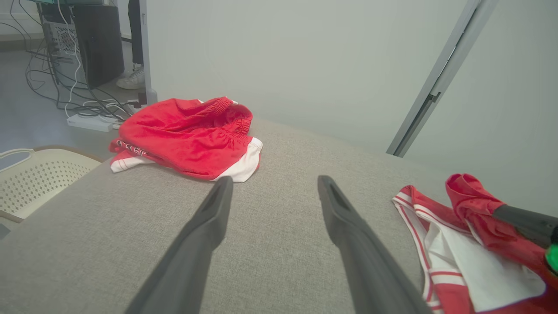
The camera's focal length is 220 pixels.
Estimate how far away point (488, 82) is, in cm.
62.0
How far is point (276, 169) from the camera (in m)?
0.34
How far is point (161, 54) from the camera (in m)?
0.79
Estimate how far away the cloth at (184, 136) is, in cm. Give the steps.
True size: about 20.9 cm
Opposite edges: (119, 132), (260, 141)
Size in the image = sqrt((260 - 119)^2 + (141 - 132)^2) = 141 px
Depth = focal length * true size / size in the image = 220 * 20.9 / 141 = 32.6 cm
